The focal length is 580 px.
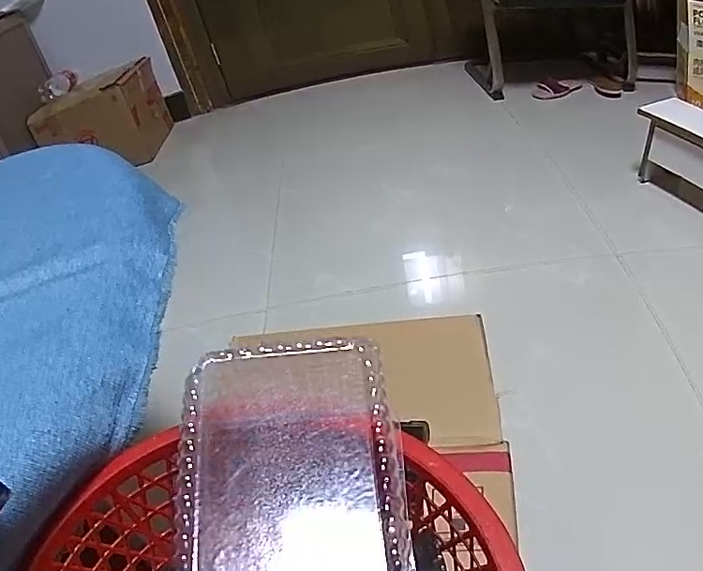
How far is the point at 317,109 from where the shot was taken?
7.312 ft

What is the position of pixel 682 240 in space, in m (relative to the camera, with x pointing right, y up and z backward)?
(0.768, 0.146, -1.188)

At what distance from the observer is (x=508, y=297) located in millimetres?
1130

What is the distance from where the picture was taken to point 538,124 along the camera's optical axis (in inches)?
69.81

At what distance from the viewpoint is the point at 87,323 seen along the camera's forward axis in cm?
28.0

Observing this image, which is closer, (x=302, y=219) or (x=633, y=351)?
(x=633, y=351)

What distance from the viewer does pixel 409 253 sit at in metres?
1.309

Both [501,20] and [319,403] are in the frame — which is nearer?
[319,403]

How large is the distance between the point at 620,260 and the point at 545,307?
0.244m

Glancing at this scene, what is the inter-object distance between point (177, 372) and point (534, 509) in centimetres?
75.0

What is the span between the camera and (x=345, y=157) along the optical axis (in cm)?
179.6

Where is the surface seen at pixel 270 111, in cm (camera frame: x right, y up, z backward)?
(-32.2, 74.7, -234.2)

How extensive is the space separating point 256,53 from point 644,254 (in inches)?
74.32

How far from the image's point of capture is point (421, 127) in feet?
6.166

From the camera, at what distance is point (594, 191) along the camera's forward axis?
139.9 centimetres

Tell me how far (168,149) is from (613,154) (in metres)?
1.661

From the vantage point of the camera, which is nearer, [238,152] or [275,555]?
[275,555]

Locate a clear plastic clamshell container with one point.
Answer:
[291, 507]
